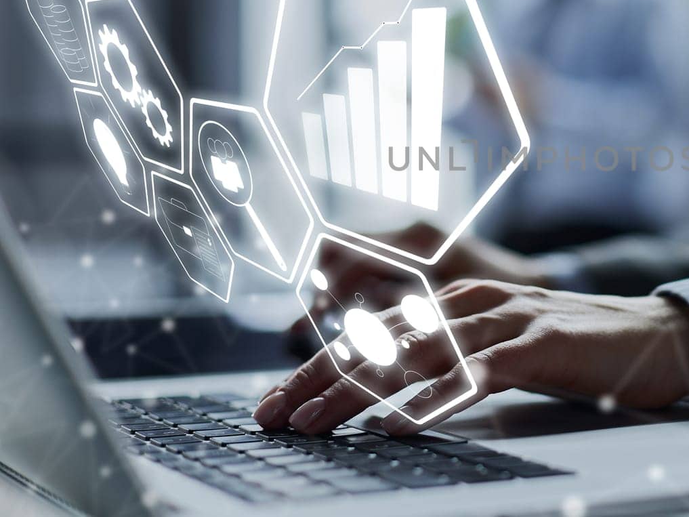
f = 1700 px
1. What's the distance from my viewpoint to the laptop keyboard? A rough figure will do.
590 millimeters, roughly.
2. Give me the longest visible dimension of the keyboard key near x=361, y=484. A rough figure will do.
21 millimeters.
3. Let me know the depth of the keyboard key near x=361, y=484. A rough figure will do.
It's roughly 549 millimeters from the lens.
